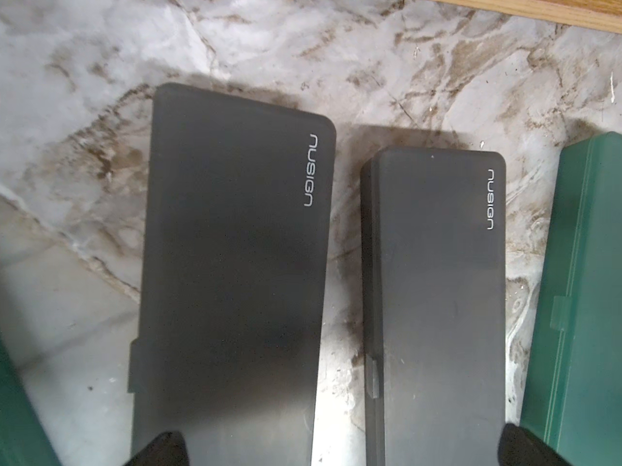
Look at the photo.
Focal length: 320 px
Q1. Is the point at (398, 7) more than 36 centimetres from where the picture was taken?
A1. no

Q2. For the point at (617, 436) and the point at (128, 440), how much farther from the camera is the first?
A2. The point at (617, 436) sits deeper in the scene than the point at (128, 440), by 2.4 centimetres.

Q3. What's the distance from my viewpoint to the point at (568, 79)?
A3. From where the picture was taken, the point at (568, 79) is about 19.5 centimetres away.

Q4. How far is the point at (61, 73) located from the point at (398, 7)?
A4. From the point at (61, 73) to the point at (398, 7) it is 15.2 centimetres.

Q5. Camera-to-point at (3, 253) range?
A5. Looking through the camera, the point at (3, 253) is about 13.6 centimetres away.

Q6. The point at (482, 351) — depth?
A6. The picture puts the point at (482, 351) at a depth of 14.7 centimetres.

